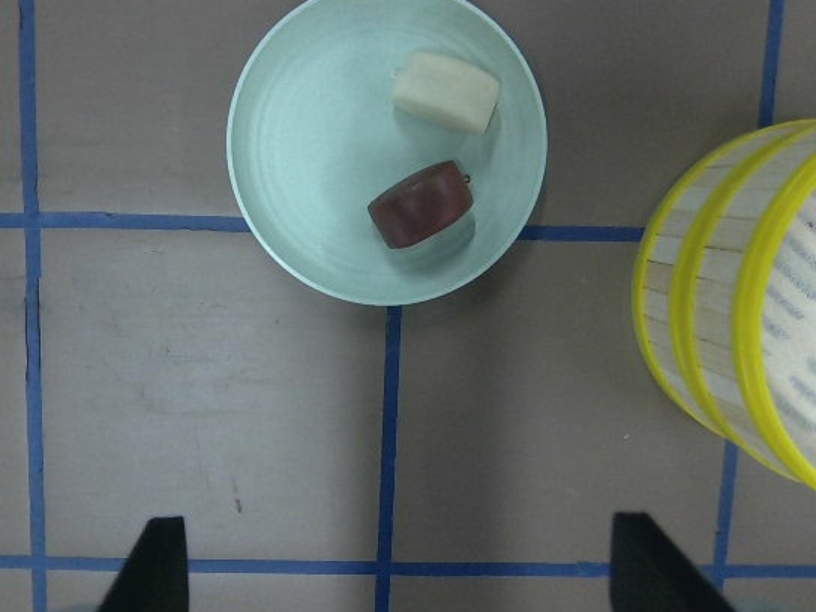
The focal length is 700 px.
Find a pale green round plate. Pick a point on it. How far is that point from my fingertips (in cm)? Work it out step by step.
Where the fingertips would meet: at (393, 532), depth ≈ 16.0 cm
Pale green round plate: at (321, 141), depth ≈ 45.1 cm
Forward = object depth - fingertip depth = 45.1 - 16.0 = 29.1 cm
Right of the fingertips ≈ -2.4 cm
Down from the fingertips ≈ -14.9 cm
Straight-line distance = √(forward² + right² + down²) = √(29.1² + (-2.4)² + (-14.9)²) = 32.8 cm
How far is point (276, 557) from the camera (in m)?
0.486
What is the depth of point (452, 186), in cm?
42.3
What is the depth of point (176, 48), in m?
0.445
